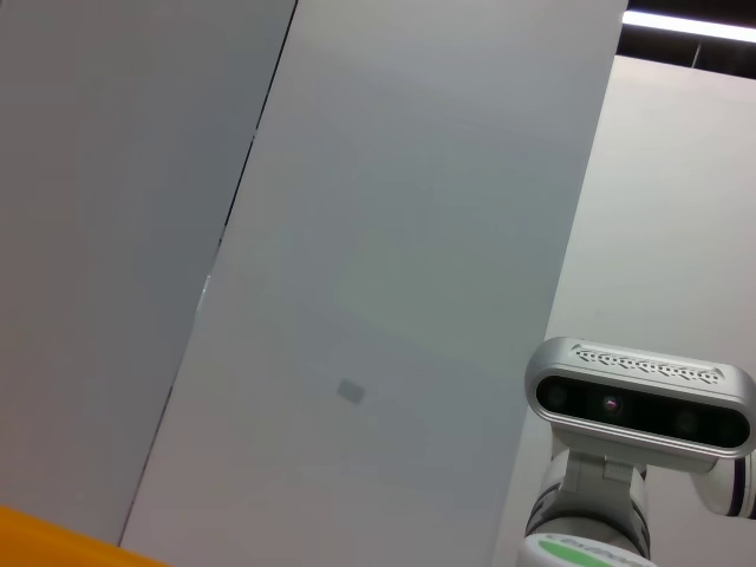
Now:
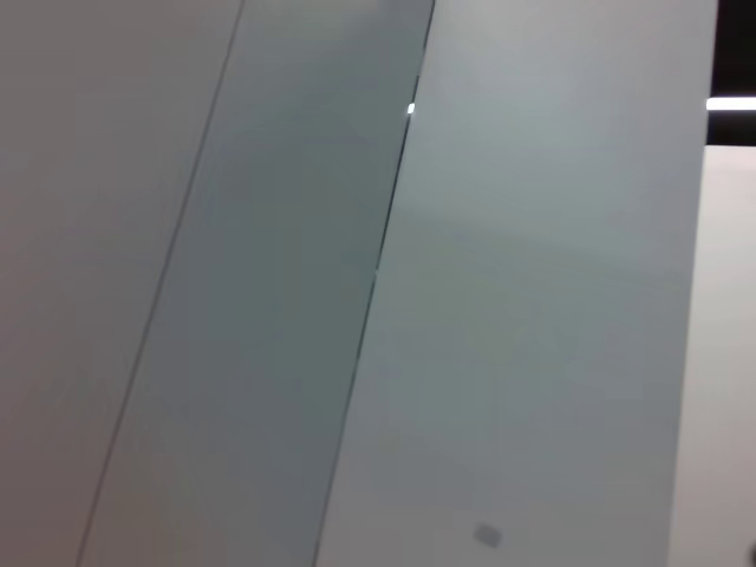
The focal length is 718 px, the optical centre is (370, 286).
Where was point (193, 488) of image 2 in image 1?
[15, 301]
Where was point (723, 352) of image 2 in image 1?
[595, 256]
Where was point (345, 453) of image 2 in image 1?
[208, 296]
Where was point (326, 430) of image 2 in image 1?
[188, 269]
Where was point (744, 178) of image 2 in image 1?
[643, 88]
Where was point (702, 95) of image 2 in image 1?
out of view
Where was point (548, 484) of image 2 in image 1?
[416, 343]
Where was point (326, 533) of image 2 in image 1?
[180, 377]
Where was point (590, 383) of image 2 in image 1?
[471, 246]
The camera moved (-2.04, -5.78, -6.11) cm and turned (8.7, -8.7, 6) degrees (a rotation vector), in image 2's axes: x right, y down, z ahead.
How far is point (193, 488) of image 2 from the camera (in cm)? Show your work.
Same point in image 1: (15, 301)
Lens distortion: small
With the camera's turn undone = (15, 301) rotated by (-8.7, 8.7, -6) degrees = (146, 437)
Parallax in y = 437 - 488 = -51 px
Pixels from centre = 437 - 286 = 151 px
Depth = (focal length * move down - pixels from centre * move ahead) / parallax = (718 * (-5.78) - 151 * (-6.11)) / (-51) = (-4150.04 - (-922.61)) / (-51) = -3227.43 / (-51) = 63.3 cm
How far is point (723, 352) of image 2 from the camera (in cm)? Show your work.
Same point in image 1: (595, 256)
Lens distortion: small
With the camera's turn undone = (595, 256) rotated by (-8.7, 8.7, -6) degrees = (724, 336)
Parallax in y = 336 - 352 = -16 px
Pixels from centre = 336 - 286 = 50 px
Depth = (focal length * move down - pixels from centre * move ahead) / parallax = (718 * (-5.78) - 50 * (-6.11)) / (-16) = (-4150.04 - (-305.5)) / (-16) = -3844.54 / (-16) = 240.3 cm
